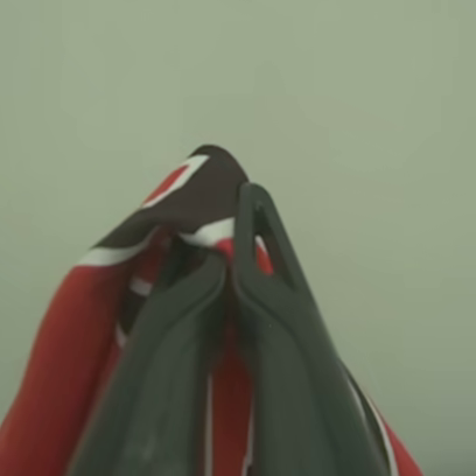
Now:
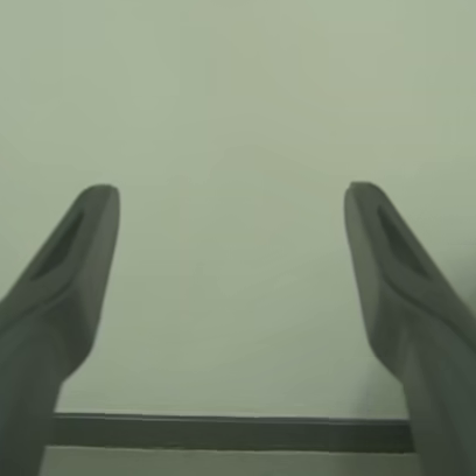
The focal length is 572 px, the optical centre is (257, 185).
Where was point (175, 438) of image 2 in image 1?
out of view
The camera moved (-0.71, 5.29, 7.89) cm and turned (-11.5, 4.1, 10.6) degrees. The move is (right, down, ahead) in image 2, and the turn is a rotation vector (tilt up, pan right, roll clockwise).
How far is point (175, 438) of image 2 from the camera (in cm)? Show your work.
Match in image 1: out of view, so can't triangulate
Estimated depth: about 62.5 cm
